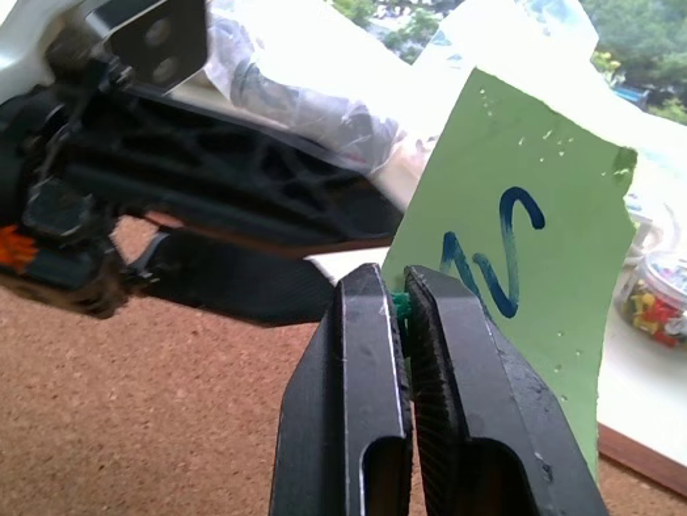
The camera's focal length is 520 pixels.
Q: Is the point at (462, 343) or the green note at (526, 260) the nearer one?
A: point at (462, 343)
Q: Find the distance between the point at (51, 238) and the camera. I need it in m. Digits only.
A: 0.112
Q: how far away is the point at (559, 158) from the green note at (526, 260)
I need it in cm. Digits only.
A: 3.1
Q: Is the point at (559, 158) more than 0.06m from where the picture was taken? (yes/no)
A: Yes.
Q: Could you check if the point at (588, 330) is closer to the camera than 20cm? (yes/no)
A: Yes.
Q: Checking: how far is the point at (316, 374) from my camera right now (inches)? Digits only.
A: 2.7
